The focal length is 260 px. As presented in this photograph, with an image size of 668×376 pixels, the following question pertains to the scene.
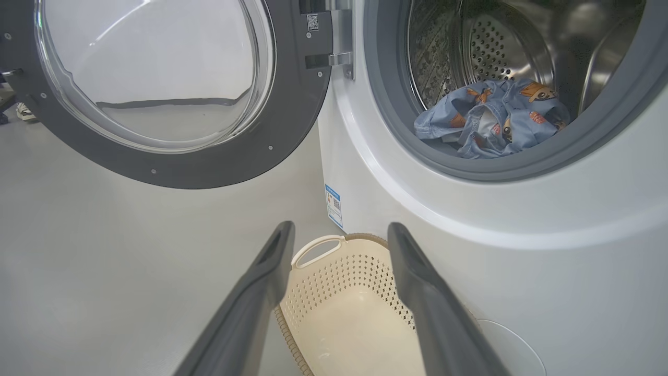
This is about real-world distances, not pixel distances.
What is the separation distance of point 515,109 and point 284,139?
0.352 m

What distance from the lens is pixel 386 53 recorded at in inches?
15.31

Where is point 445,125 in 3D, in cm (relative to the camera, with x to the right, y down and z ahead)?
(16.0, -11.7, 36.1)

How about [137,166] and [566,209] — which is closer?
[566,209]

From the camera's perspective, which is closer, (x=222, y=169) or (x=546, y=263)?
(x=546, y=263)

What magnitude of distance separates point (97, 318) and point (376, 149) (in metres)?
0.671

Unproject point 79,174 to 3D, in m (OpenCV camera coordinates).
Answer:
(-1.011, -0.135, 1.009)

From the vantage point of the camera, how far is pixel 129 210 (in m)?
0.843

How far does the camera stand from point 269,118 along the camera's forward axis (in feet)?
1.431

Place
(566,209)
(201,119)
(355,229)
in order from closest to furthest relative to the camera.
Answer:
(566,209), (201,119), (355,229)

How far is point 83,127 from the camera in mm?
378

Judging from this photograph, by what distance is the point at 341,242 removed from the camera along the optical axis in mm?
487

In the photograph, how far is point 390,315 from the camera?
50.7 cm

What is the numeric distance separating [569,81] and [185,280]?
35.82 inches

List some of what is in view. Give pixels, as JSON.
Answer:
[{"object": "shoe", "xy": [23, 111]}]

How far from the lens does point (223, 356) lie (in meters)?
0.057

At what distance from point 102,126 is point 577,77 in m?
0.815

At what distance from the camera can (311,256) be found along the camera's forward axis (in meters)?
0.469
